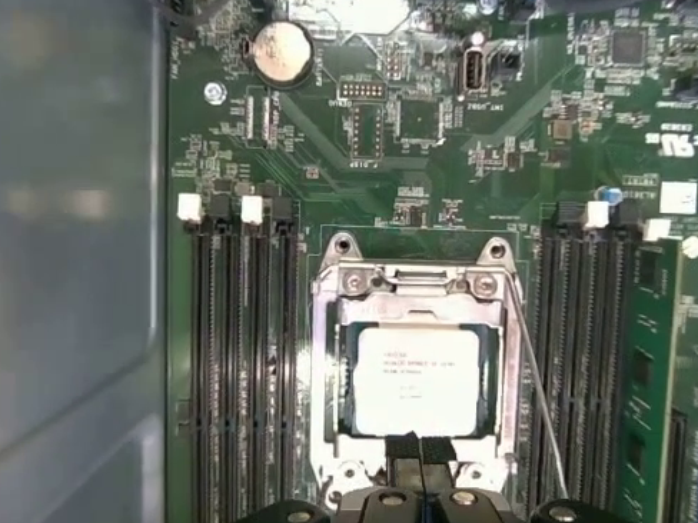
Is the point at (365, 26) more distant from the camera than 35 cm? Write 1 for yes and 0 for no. 0
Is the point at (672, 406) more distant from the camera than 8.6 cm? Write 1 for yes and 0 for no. 1
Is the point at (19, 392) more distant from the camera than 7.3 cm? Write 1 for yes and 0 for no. 1
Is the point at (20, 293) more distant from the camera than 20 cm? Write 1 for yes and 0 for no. 0
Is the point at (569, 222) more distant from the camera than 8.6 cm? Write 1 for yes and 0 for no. 1
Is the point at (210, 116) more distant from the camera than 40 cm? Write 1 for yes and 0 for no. 0
